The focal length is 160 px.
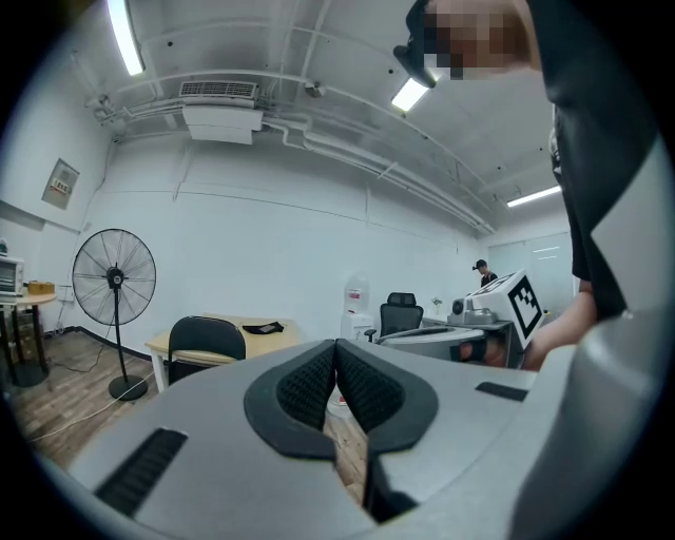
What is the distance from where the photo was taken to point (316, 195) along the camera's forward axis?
2.16 metres

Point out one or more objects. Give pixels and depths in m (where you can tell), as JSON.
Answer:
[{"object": "chair", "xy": [206, 343], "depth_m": 0.707}, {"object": "standing fan", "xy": [113, 280]}]

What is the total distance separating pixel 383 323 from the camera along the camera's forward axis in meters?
1.99

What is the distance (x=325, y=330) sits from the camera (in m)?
2.01

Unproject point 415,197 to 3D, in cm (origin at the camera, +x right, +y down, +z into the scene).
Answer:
(162.0, -142.6, 294.9)

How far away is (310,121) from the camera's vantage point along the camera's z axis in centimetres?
155.1

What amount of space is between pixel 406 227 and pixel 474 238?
9.902 feet

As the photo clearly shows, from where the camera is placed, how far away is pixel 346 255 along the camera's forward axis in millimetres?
2220

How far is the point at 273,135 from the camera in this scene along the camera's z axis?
6.400 feet

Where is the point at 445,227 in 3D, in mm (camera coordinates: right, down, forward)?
(2549, -922, 3248)

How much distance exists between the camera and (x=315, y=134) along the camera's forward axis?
5.060 feet

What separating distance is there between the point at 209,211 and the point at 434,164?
3.84m

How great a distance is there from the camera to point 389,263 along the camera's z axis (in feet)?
8.15

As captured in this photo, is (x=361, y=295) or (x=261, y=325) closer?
(x=261, y=325)

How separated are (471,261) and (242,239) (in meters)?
5.22

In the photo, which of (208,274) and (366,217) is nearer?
(208,274)

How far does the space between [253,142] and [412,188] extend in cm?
261.5

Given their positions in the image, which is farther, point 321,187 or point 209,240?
point 321,187
